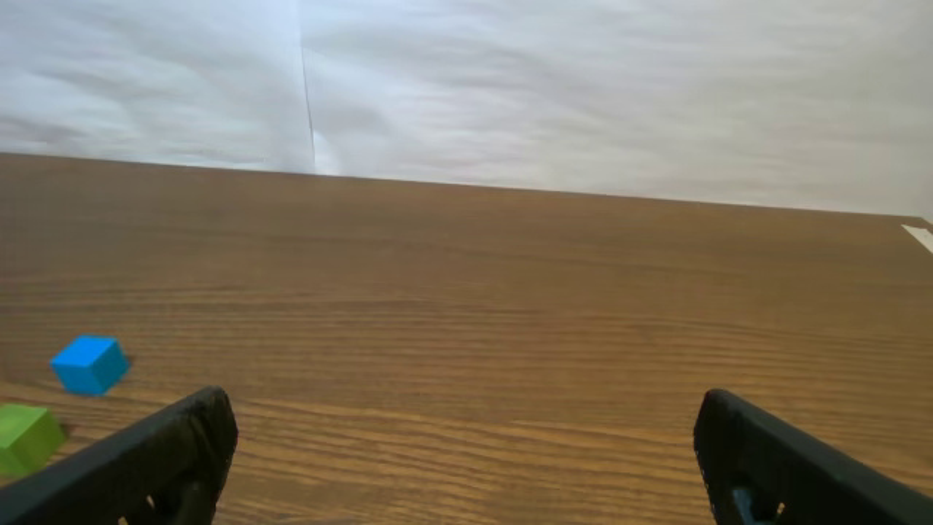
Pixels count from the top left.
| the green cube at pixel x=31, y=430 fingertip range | 28.8 centimetres |
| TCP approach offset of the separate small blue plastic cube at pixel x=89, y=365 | 15.8 centimetres |
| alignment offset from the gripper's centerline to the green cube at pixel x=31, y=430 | Left by 23.7 centimetres and down by 12.6 centimetres |
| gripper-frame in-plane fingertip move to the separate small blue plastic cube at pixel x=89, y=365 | Left by 24.2 centimetres and down by 12.4 centimetres |
